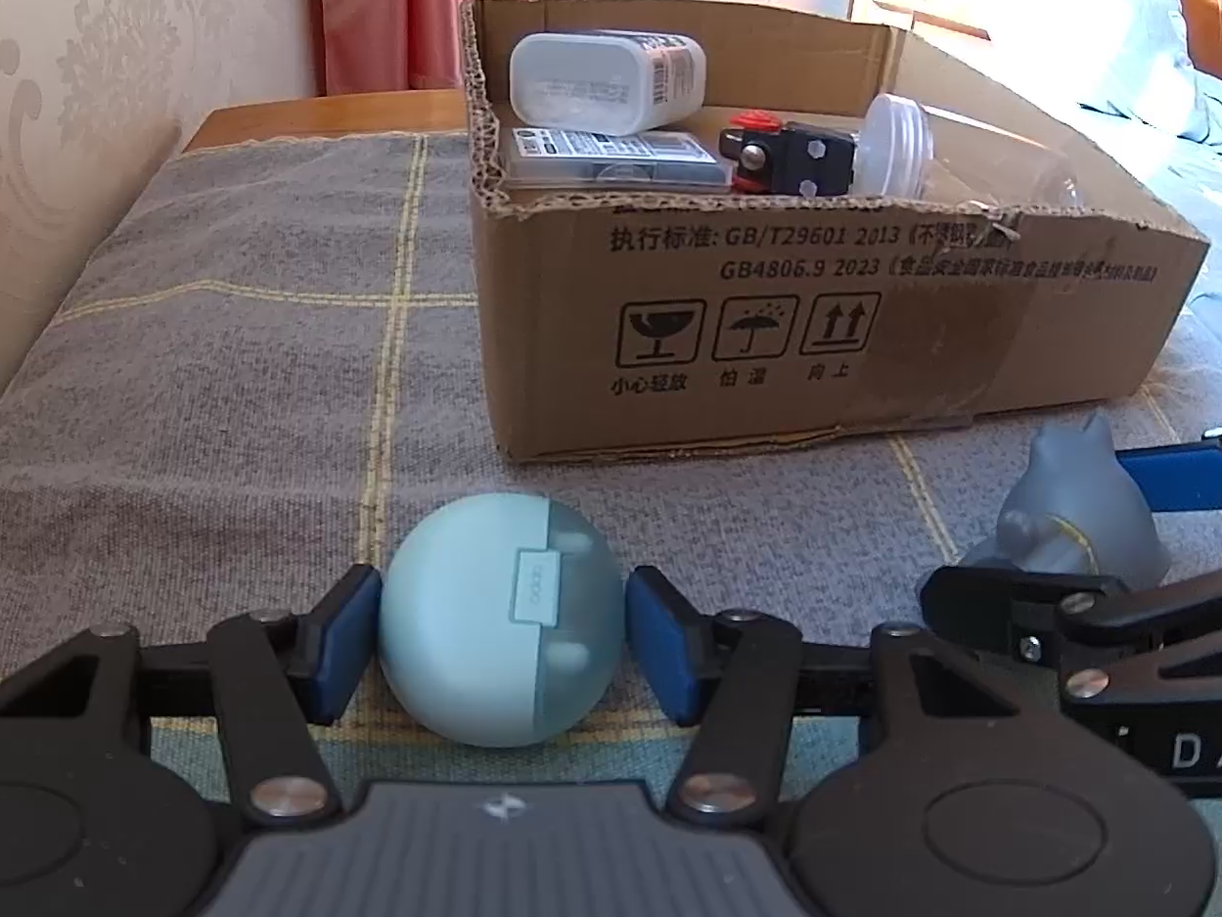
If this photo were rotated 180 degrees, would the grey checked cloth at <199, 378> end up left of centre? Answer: no
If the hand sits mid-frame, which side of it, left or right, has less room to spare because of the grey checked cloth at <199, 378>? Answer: left
